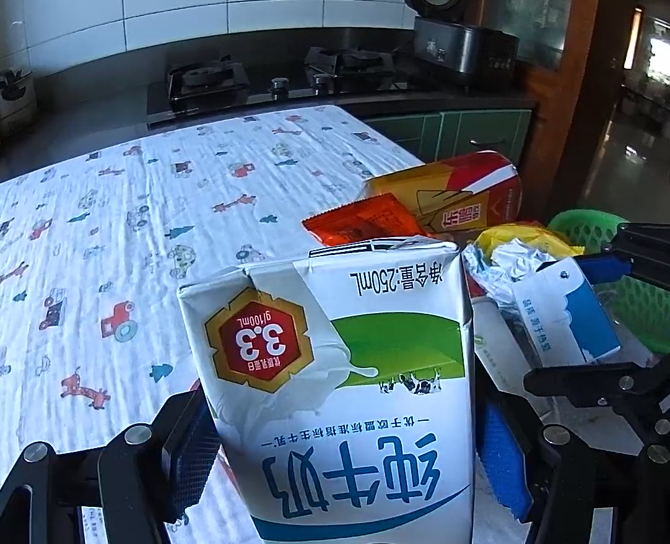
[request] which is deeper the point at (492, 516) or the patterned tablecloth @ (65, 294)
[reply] the patterned tablecloth @ (65, 294)
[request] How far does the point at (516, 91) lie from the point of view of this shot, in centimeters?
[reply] 105.3 centimetres
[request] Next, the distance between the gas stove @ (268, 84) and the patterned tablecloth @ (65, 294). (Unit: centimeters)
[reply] 76.8 centimetres
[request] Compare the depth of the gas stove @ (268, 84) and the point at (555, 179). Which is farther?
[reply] the point at (555, 179)
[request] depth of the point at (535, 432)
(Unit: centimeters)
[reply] 7.3 centimetres
